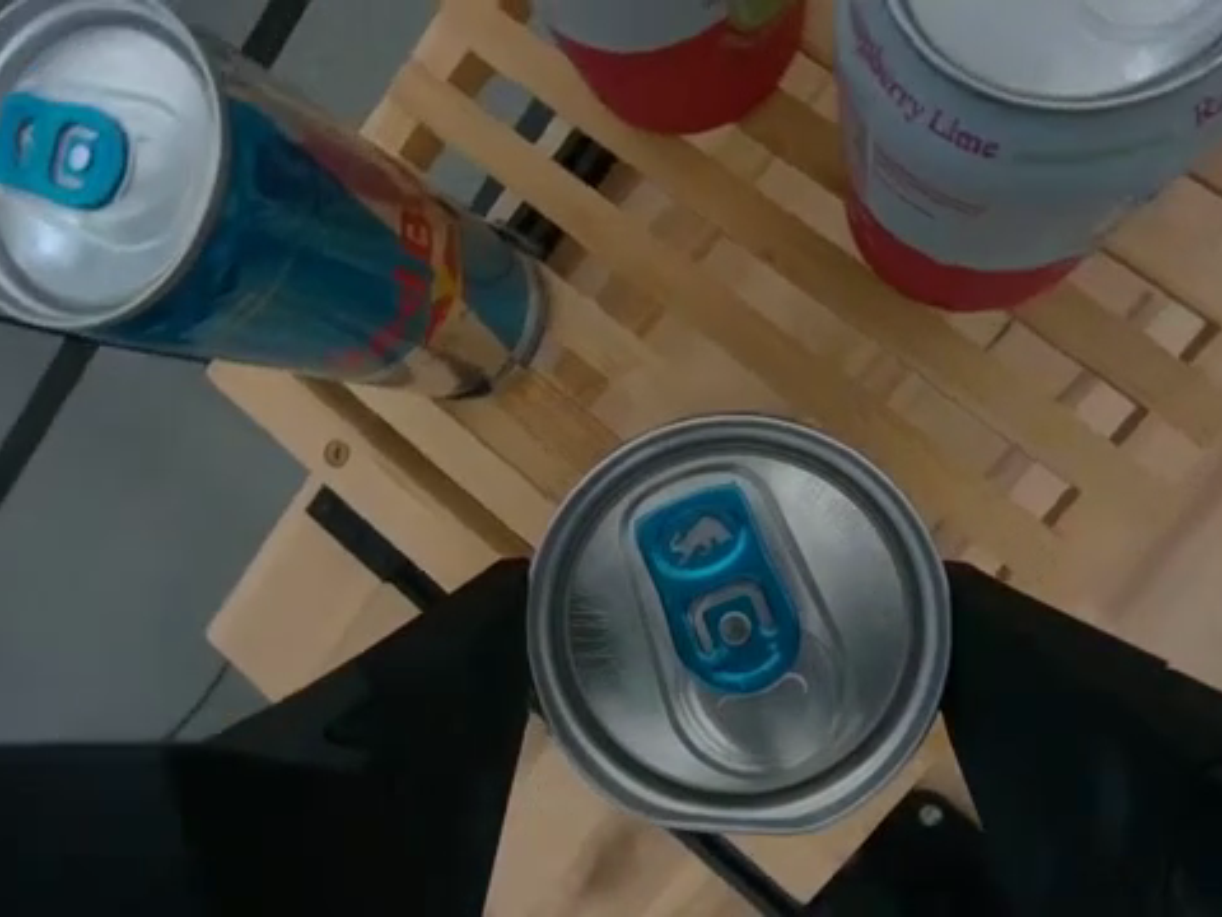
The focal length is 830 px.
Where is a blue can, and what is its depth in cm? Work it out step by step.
Location: (238, 217)
Edges: (219, 358), (264, 78)
Size in pixels = √((264 − 219)² + (358 − 78)²) = 284 px
Real size ≈ 4.6 cm
Depth = focal length × real size / size in pixels = 830 × 4.6 / 284 = 13.4 cm
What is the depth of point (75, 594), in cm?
153.0
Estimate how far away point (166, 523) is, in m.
1.482
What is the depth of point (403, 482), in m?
0.260
